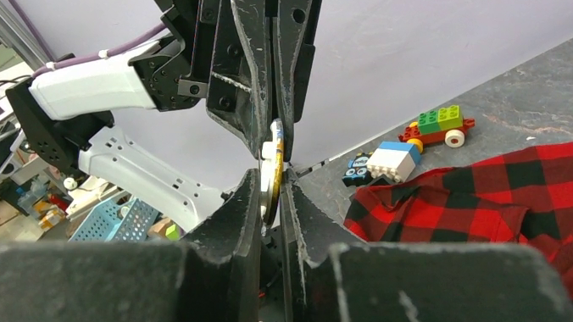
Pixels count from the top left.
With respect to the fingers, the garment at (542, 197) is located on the right.
